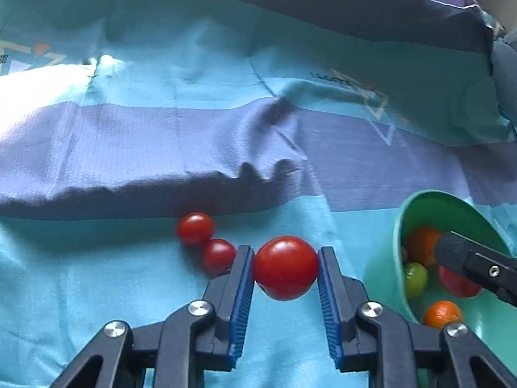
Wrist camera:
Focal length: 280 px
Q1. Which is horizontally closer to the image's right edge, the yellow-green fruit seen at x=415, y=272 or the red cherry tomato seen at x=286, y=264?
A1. The yellow-green fruit.

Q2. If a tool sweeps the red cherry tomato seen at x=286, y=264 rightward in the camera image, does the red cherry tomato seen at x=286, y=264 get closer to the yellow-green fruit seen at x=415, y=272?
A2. Yes.

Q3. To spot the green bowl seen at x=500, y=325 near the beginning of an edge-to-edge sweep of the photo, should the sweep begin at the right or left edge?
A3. Right.

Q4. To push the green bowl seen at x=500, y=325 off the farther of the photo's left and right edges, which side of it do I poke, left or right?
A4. Right.

